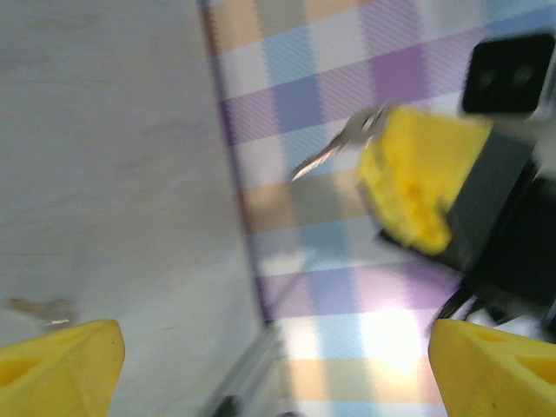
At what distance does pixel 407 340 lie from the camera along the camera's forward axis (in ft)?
1.996

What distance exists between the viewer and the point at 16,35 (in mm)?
264

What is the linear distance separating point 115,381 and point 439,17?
63.8cm

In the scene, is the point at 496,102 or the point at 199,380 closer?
the point at 496,102

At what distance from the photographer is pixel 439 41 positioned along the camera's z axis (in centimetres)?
53.5

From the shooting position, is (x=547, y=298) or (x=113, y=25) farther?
(x=113, y=25)

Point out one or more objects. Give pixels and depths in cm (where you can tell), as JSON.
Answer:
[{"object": "small key", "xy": [39, 308], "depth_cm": 24.8}, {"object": "silver key", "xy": [334, 147]}]

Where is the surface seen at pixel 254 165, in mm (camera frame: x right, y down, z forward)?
(-36, -85, 658)

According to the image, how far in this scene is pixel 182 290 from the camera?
41.3 centimetres

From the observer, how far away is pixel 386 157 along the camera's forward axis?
12.9 centimetres

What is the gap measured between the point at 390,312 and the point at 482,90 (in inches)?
19.82

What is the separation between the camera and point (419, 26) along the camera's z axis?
542 mm

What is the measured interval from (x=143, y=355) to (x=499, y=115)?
1.160ft

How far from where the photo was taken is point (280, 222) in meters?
0.655

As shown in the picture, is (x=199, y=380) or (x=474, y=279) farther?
(x=199, y=380)

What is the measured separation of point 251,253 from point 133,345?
36.8 centimetres

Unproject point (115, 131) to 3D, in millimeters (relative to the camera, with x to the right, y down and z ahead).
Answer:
(-161, -80, 349)

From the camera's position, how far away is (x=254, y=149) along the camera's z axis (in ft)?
2.145
